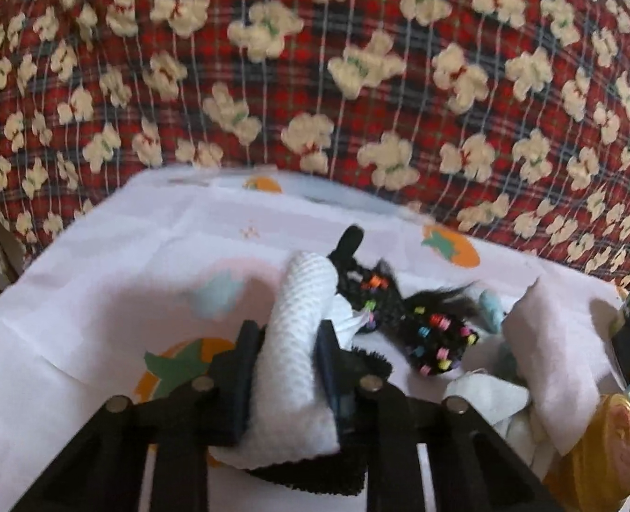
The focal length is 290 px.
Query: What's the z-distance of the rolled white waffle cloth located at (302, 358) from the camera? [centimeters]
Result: 9.3 cm
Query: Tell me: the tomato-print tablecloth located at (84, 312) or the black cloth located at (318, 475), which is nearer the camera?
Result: the black cloth
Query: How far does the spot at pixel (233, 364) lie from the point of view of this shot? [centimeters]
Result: 8.7 cm
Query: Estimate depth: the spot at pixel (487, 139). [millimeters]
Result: 271 mm
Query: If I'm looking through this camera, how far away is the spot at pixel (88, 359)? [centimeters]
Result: 12.9 cm
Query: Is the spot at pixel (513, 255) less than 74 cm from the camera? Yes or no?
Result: yes
